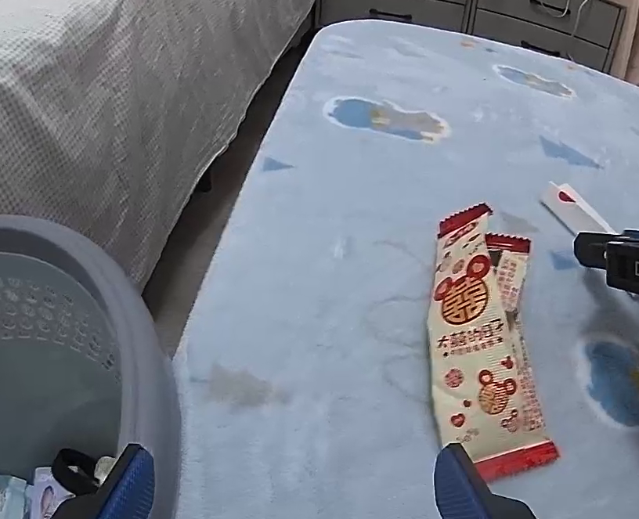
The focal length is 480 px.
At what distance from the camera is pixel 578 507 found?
0.145 meters

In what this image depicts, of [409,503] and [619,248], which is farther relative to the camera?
[619,248]

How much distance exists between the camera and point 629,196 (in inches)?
11.85

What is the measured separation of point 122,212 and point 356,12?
1.139 m

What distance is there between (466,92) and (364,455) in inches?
13.03

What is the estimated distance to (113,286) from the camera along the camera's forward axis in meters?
0.183

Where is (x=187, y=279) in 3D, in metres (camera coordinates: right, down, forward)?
(-0.222, 0.031, 0.794)

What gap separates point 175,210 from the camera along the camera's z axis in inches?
29.42

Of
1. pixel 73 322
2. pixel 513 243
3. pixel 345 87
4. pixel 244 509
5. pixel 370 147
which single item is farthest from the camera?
pixel 345 87

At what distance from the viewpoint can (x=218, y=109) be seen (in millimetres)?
824

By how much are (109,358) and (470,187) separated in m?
0.231

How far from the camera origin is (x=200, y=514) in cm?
13.9

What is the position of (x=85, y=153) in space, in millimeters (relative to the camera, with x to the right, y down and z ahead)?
(-251, -125, 478)

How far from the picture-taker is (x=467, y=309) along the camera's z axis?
178 millimetres

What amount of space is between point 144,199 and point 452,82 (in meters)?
0.433

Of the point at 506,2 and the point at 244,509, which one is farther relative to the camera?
the point at 506,2

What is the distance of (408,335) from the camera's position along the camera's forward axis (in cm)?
19.9

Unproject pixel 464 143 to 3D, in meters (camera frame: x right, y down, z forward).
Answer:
(0.100, -0.083, 0.319)

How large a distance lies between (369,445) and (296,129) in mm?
219

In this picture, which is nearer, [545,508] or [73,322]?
[545,508]

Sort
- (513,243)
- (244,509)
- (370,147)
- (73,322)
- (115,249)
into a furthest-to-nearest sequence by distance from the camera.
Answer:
(115,249) > (370,147) > (73,322) > (513,243) > (244,509)

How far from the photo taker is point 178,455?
15.0cm
